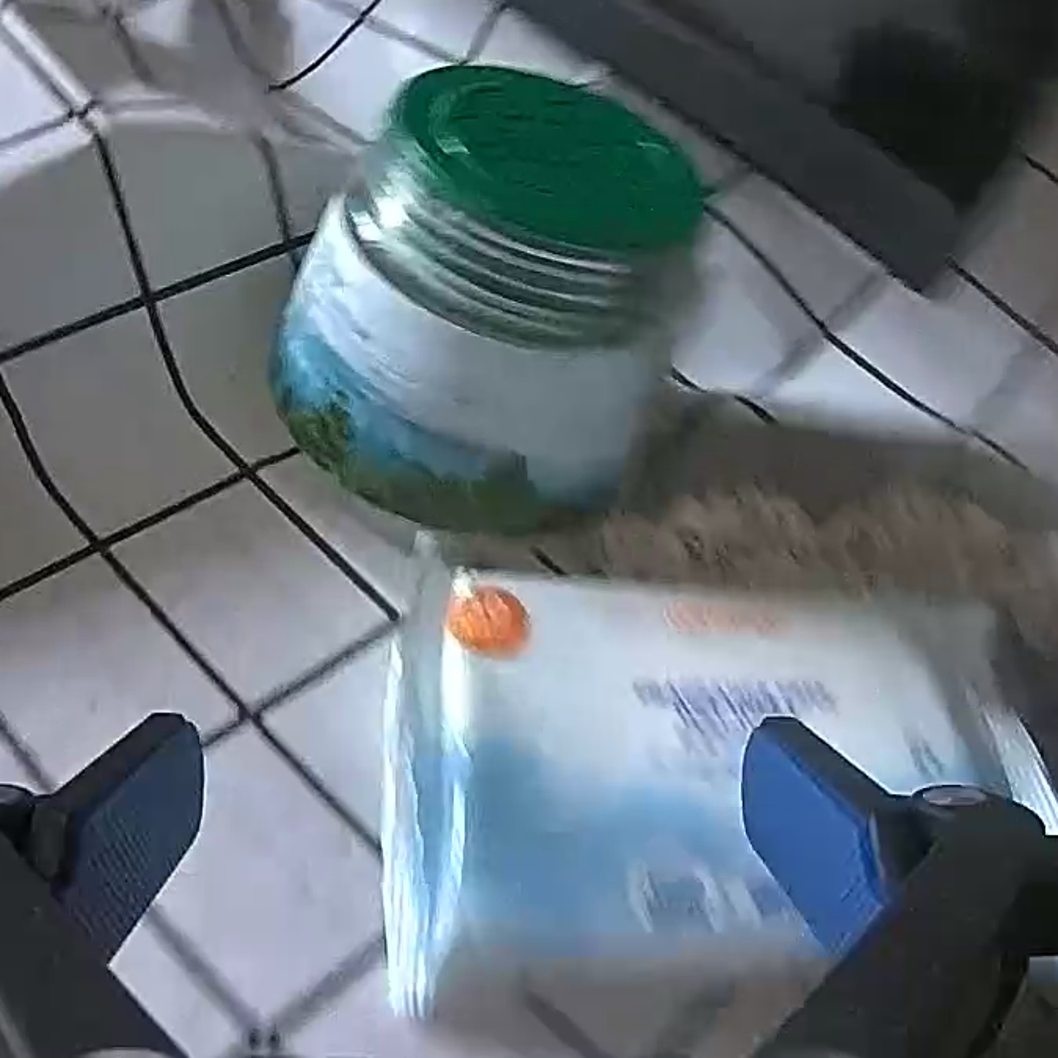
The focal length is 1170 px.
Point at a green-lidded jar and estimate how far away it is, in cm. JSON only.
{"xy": [473, 331], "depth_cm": 20.8}
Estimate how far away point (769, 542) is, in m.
0.252
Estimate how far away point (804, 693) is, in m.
0.213
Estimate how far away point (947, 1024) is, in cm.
6.0
